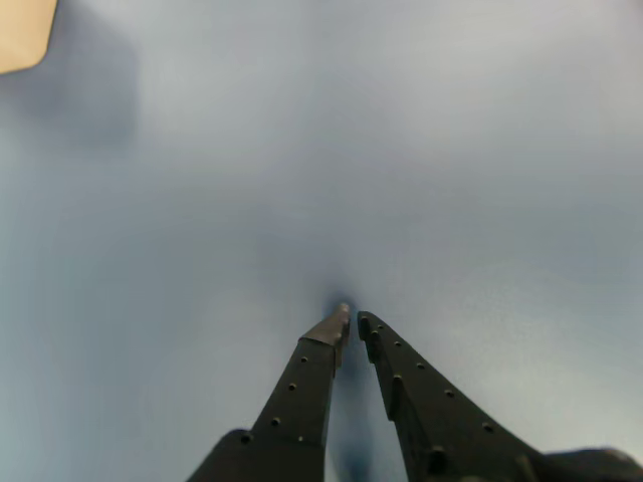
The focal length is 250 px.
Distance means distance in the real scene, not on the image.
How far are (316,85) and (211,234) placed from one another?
0.312 feet

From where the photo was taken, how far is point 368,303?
0.390 ft

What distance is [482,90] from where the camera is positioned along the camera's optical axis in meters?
0.12

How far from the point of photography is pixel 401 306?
11.7cm

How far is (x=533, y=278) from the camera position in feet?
0.36

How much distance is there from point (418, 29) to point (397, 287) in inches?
5.04

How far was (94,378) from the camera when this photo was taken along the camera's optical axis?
0.14m

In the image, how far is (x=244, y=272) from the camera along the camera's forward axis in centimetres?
12.8

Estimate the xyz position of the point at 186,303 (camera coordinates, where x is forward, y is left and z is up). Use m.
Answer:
(0.132, 0.068, -0.034)

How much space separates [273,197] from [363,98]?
2.63 inches

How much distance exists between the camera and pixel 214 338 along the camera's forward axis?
12.9 centimetres

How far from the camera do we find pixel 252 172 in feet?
0.43

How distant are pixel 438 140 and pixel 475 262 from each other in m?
0.06

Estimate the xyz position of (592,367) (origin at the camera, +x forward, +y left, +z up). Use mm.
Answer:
(106, -122, -55)
